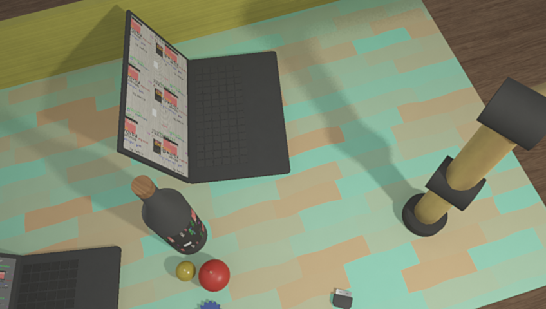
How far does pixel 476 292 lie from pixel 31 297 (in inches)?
33.77

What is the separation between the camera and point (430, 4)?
220.2 centimetres

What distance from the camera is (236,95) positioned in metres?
1.00

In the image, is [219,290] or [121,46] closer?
[219,290]

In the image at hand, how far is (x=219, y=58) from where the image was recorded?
1049 mm

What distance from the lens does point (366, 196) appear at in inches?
35.21

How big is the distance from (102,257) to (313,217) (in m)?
0.44

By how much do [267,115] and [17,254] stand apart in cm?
60.3

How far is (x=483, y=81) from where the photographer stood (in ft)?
6.54

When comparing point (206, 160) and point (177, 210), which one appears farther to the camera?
point (206, 160)

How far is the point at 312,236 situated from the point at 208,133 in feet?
1.07

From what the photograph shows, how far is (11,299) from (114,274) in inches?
7.91

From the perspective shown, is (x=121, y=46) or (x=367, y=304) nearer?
(x=367, y=304)

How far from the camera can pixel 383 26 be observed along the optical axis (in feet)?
3.55

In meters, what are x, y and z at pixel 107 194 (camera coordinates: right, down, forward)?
(-0.360, 0.088, 0.924)

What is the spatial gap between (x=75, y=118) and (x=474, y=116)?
3.042ft

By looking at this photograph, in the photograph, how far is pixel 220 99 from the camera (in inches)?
39.33

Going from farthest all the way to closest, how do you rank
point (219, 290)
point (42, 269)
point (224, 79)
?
point (224, 79) → point (42, 269) → point (219, 290)

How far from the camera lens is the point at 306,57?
3.453ft

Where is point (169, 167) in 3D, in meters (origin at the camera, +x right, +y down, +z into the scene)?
(-0.211, 0.027, 0.861)

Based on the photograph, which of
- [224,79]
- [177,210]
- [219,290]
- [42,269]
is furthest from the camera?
[224,79]

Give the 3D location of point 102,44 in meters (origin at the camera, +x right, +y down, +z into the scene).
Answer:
(-0.411, -0.265, 1.023)

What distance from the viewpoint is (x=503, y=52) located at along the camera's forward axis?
2055 millimetres
